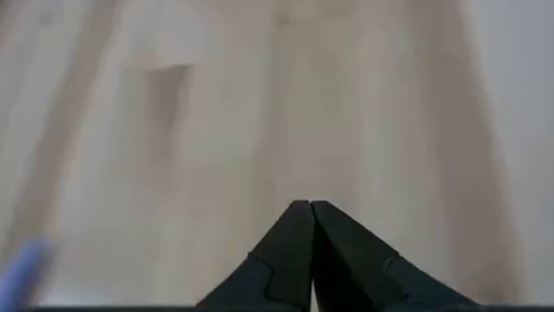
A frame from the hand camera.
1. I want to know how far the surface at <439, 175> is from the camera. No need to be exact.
16 cm
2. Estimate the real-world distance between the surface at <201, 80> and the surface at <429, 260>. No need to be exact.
14 cm
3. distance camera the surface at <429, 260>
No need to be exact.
15 cm
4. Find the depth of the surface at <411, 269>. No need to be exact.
7 cm
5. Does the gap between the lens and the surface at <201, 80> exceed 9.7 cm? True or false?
true
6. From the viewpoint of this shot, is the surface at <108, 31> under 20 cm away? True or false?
false
